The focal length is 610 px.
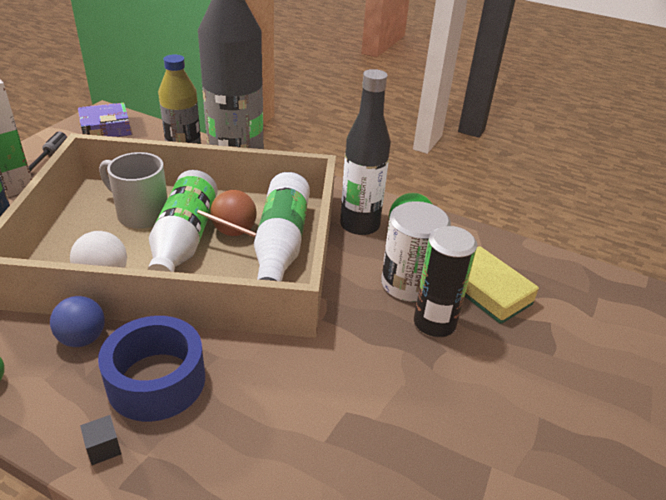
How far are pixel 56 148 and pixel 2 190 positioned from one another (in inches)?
6.77

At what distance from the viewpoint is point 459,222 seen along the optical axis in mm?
927

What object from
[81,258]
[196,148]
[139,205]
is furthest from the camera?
[196,148]

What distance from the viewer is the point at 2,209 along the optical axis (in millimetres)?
859

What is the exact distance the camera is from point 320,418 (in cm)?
64.0

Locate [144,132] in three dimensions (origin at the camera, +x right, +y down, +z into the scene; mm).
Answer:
(-334, -207, 1087)

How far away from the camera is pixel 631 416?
2.179ft

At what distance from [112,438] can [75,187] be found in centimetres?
48.1

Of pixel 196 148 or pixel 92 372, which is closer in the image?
pixel 92 372

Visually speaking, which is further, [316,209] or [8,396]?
[316,209]

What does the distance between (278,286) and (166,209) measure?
0.737 ft

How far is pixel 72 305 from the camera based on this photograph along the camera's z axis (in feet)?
2.19

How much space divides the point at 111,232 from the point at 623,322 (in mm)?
693

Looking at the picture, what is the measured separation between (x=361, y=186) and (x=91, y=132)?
1.681 feet

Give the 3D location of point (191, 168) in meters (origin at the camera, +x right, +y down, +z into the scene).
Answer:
(-0.215, -0.124, 0.934)

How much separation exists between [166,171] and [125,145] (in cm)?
6.9

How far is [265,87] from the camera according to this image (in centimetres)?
285.4

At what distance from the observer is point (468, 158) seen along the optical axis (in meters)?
2.81

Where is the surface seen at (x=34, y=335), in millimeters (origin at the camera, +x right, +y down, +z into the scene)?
(-344, 98, 707)

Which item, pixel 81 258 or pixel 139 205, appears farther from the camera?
pixel 139 205

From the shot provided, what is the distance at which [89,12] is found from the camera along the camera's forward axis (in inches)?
89.74

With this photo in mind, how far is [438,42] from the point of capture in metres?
2.51

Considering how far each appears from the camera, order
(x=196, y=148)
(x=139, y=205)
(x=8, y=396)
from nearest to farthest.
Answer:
(x=8, y=396) → (x=139, y=205) → (x=196, y=148)
